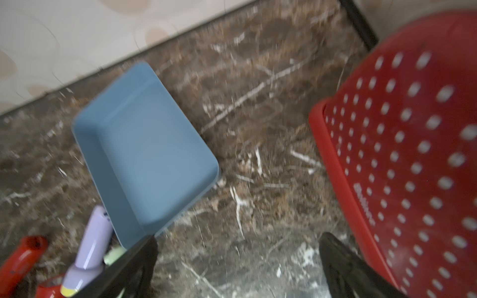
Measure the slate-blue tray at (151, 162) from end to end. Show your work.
Real span ~ 26.4 cm
Edge pixels: (95, 98), (178, 214)
Apparent span = sqrt((178 - 95)**2 + (214 - 98)**2) = 143 px
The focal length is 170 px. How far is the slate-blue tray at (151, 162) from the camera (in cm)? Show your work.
Distance from the camera = focal length * real span / apparent span = 170 * 26.4 / 143 = 31.4 cm
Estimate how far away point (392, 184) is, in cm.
14.9
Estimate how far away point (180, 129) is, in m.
0.317
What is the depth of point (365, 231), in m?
0.197
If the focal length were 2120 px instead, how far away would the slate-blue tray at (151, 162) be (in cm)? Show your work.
Distance from the camera = focal length * real span / apparent span = 2120 * 26.4 / 143 = 391.4 cm
